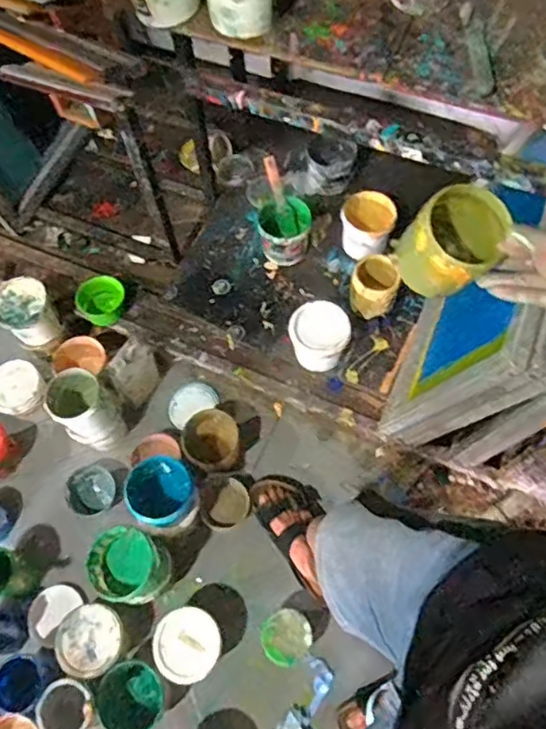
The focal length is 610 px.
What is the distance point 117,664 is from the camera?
1.20 m

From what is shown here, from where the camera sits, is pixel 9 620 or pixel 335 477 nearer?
pixel 9 620

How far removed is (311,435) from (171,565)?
0.43 metres

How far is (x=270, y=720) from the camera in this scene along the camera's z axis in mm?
1226

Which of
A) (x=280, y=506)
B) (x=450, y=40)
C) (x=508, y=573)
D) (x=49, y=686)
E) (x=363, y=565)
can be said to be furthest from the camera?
(x=280, y=506)

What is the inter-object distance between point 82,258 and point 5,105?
1.368 feet

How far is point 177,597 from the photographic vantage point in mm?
1302

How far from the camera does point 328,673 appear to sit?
4.088ft

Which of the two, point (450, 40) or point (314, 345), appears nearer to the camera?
point (450, 40)

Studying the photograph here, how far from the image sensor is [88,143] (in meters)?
1.61

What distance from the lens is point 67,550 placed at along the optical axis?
4.635 feet

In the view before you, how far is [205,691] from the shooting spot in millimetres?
1238

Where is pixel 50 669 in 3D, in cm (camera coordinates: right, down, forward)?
(-43.6, 59.3, 122.1)

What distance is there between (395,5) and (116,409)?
1.02m

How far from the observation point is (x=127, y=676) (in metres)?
1.21

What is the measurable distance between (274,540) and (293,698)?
11.58 inches

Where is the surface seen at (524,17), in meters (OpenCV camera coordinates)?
(0.311, -0.429, 0.733)

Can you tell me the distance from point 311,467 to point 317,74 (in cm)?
88.2

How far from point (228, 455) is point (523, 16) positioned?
1001 millimetres

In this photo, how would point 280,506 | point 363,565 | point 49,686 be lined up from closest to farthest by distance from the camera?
point 363,565, point 49,686, point 280,506

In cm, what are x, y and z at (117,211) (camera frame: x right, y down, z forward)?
(-43.4, -42.7, 166.5)

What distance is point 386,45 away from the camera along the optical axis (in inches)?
34.69
